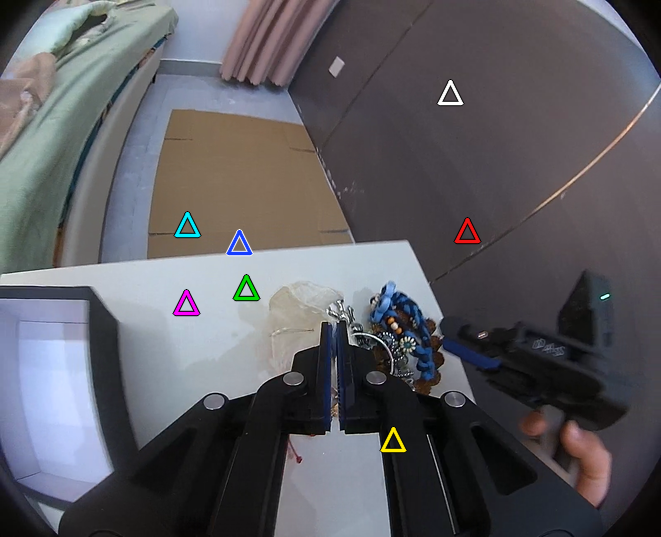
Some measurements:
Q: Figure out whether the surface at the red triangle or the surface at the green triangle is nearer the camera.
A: The surface at the green triangle sits closer.
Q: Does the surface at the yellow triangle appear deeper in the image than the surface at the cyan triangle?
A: no
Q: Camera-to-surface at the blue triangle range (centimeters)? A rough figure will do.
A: It's 72 centimetres away.
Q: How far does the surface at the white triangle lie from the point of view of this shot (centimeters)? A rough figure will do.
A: It's about 55 centimetres away.
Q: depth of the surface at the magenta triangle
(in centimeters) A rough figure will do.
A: I'd say 16 centimetres.
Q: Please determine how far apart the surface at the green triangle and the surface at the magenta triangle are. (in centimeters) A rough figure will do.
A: They're about 5 centimetres apart.
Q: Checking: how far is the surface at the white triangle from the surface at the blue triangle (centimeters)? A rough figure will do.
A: About 78 centimetres apart.
